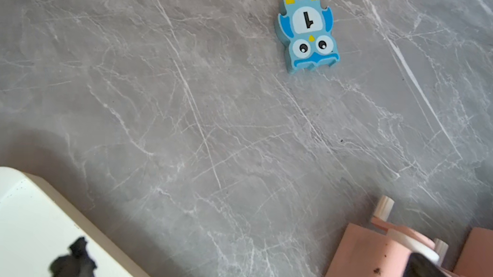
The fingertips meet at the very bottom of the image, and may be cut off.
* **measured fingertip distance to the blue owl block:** 24 centimeters
